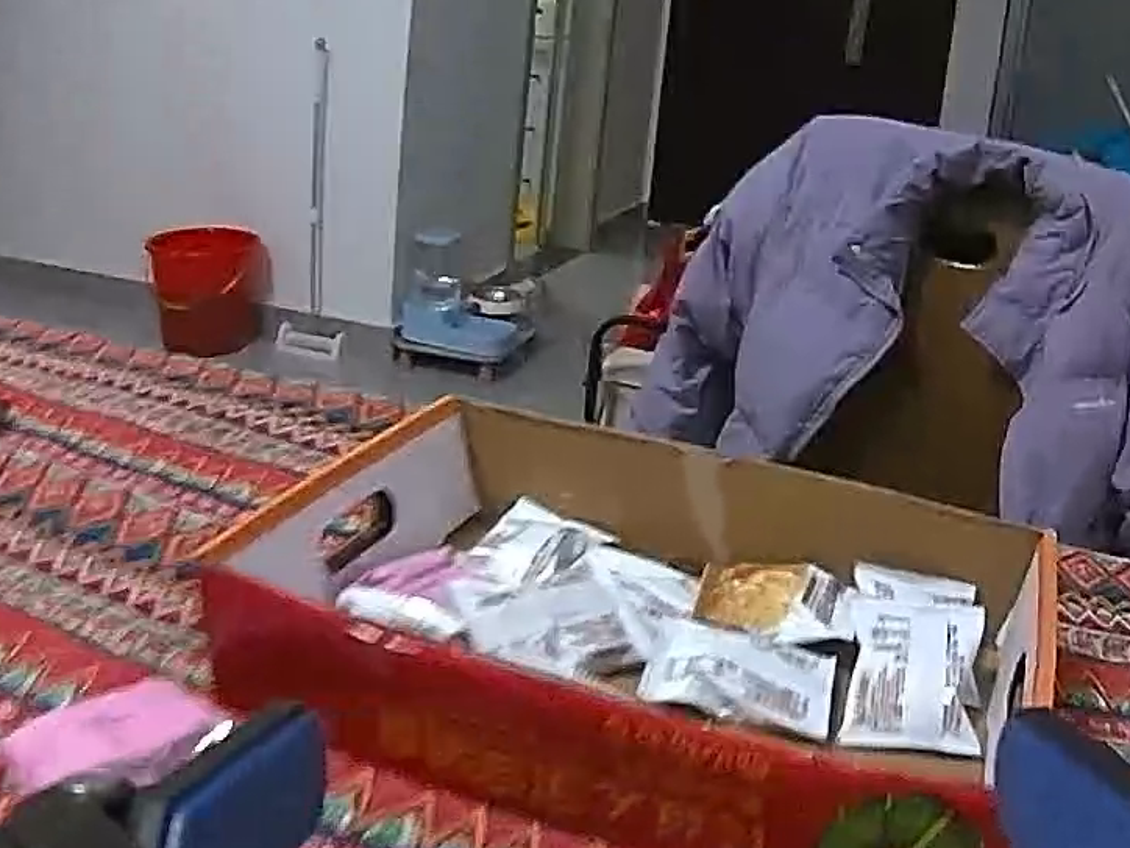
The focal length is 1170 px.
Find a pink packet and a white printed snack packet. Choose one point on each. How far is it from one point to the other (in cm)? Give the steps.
Pink packet: pixel (135, 733), depth ≈ 39.0 cm
White printed snack packet: pixel (734, 675), depth ≈ 50.1 cm
Difference in the image plane ≈ 22.6 cm
Depth difference = 50.1 - 39.0 = 11.1 cm
Straight-line distance = √(difference in the image plane² + depth difference²) = √(22.6² + 11.1²) = 25.2 cm
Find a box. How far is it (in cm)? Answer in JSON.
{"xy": [656, 781], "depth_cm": 39.3}
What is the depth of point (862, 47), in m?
4.568
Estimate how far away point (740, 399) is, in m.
1.391
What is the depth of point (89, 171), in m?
3.129
